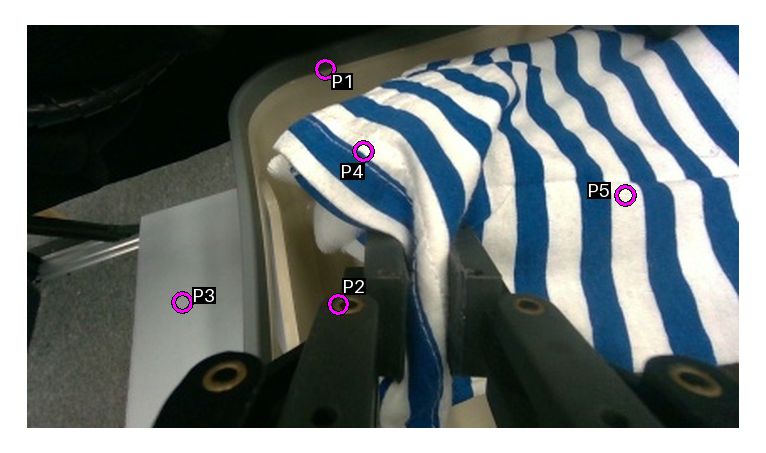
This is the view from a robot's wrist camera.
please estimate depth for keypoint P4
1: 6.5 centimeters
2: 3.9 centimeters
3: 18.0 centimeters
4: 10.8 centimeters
4: 10.8 centimeters
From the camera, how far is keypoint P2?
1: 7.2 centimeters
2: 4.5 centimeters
1: 7.2 centimeters
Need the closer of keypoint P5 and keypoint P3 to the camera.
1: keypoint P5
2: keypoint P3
1: keypoint P5
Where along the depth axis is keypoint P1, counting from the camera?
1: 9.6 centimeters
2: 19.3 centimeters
2: 19.3 centimeters
